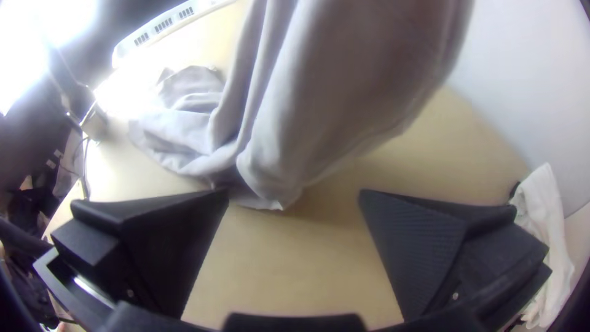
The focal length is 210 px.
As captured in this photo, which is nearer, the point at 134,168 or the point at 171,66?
the point at 134,168

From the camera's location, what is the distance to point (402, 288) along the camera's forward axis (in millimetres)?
64

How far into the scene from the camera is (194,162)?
26.2cm

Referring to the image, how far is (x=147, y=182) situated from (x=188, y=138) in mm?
130

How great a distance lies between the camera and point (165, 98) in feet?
1.201

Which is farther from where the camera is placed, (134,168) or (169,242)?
(134,168)

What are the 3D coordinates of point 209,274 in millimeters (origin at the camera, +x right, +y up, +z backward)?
(-113, -176, -220)

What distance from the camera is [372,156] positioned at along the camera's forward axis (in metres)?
0.306

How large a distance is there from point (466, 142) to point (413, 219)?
38.0 cm

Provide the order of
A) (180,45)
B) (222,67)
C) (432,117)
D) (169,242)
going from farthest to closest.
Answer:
(180,45) > (222,67) > (432,117) > (169,242)

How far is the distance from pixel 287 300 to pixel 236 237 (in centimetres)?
10.7

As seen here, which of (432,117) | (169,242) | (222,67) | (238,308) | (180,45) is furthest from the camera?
(180,45)

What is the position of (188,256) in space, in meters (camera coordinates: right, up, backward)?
(-0.043, -0.047, -0.068)

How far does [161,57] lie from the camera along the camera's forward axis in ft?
1.610

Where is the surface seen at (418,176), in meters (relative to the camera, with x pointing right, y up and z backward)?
(0.189, -0.055, -0.284)

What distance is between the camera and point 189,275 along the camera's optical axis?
0.067m

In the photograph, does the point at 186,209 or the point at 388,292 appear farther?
the point at 388,292

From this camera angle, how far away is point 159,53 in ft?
1.666

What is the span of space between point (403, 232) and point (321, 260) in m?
0.198

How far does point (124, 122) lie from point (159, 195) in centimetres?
23.6

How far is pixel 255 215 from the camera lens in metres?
0.266

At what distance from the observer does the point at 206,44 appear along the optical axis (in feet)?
1.630
